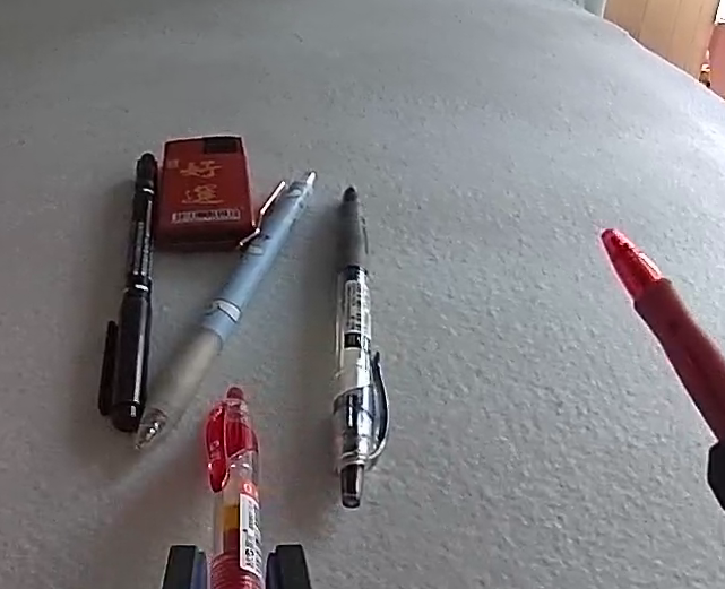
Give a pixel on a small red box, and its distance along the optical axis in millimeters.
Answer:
(204,190), 252 millimeters

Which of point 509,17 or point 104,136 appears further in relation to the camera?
point 509,17

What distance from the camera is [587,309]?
0.244m

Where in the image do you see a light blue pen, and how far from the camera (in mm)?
(232, 308), 209 mm

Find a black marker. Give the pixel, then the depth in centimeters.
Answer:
(134, 288), 21.1 centimeters

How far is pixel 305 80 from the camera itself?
0.362 m

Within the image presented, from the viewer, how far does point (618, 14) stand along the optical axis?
69.66 inches

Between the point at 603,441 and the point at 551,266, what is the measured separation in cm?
8.3

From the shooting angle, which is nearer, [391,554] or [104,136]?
[391,554]

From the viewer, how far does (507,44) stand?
0.444 m

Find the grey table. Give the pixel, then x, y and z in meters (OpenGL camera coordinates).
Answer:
[475,97], at (0.064, 0.108, -0.369)

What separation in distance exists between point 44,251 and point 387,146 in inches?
6.17

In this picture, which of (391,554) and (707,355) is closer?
(707,355)

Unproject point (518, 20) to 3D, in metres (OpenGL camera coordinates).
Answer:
(0.124, 0.208, -0.492)

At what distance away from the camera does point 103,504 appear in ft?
0.528

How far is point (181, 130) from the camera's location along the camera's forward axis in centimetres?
30.9

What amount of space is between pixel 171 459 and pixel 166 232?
0.090 metres

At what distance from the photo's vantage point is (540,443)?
0.195 metres

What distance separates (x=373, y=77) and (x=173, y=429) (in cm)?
25.5

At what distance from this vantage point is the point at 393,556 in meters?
0.162

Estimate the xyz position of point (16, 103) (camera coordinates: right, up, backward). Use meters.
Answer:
(-0.177, 0.107, -0.327)

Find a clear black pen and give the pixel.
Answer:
(354, 346)

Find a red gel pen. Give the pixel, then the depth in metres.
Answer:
[239,505], 0.126 metres
